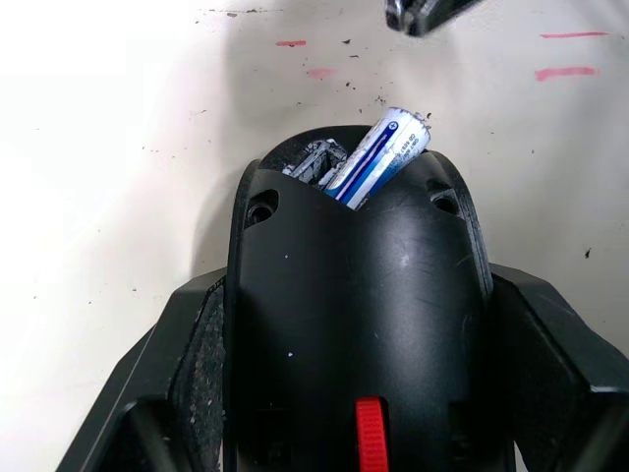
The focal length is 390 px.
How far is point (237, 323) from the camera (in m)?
0.079
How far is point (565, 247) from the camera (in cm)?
10.8
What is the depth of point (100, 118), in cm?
13.7
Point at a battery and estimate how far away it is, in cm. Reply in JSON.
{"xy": [378, 158], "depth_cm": 8.9}
